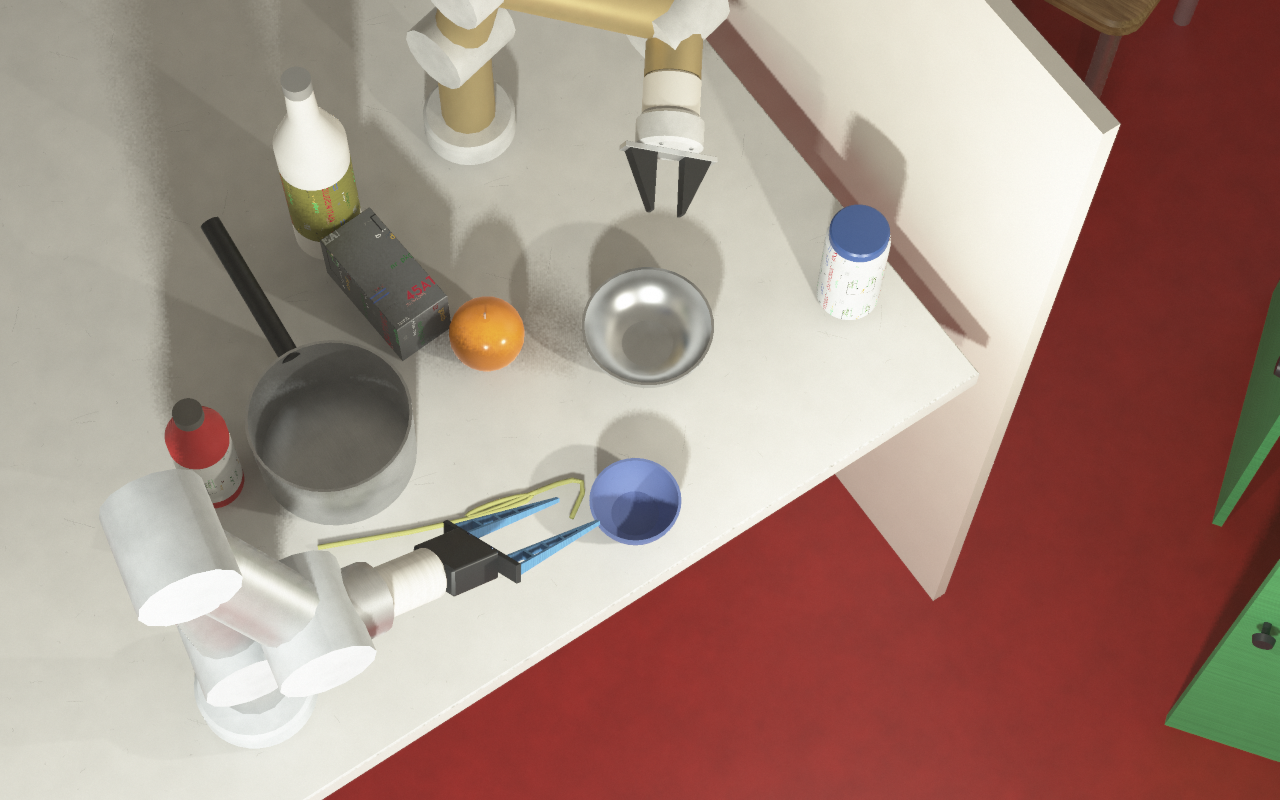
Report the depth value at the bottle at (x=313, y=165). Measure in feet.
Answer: about 7.7 feet
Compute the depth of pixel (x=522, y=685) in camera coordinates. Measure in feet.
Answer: about 10.3 feet
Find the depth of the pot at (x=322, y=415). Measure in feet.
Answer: about 8.0 feet
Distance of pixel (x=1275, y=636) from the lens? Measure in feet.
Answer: about 9.0 feet
